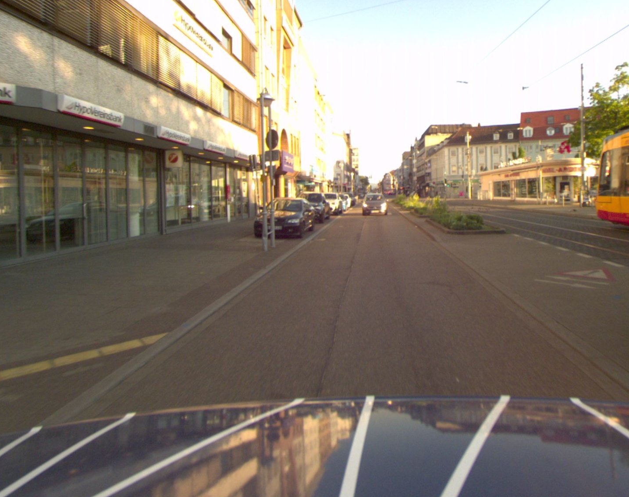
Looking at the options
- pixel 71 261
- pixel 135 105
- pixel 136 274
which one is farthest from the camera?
pixel 135 105

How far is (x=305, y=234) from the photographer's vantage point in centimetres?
1650

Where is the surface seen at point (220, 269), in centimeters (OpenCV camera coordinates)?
(-198, 41, 932)

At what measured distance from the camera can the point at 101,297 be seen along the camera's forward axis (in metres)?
7.21

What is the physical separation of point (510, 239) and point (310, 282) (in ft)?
22.6

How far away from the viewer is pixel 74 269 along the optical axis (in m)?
9.45

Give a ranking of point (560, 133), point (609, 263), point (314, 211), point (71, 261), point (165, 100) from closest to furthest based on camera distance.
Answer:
point (609, 263)
point (71, 261)
point (165, 100)
point (314, 211)
point (560, 133)

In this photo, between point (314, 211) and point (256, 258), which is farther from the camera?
point (314, 211)

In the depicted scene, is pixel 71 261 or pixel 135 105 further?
pixel 135 105

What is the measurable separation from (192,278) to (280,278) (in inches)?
65.9

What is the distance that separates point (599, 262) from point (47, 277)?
10941 mm

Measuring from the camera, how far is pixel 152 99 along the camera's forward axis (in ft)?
41.9

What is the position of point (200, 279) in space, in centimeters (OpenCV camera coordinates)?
(-215, 56, 840)

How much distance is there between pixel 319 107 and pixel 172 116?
43206mm

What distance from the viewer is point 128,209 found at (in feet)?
42.7

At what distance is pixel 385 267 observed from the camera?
8.56 meters

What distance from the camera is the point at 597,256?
26.7ft

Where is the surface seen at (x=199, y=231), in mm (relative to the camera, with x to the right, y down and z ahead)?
(-4560, -784, 17233)

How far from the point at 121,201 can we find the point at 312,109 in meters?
39.1

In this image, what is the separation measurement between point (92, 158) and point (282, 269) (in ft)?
30.4

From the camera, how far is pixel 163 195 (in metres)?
14.7

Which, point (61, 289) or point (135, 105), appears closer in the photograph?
point (61, 289)

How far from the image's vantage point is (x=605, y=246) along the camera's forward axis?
9.27m
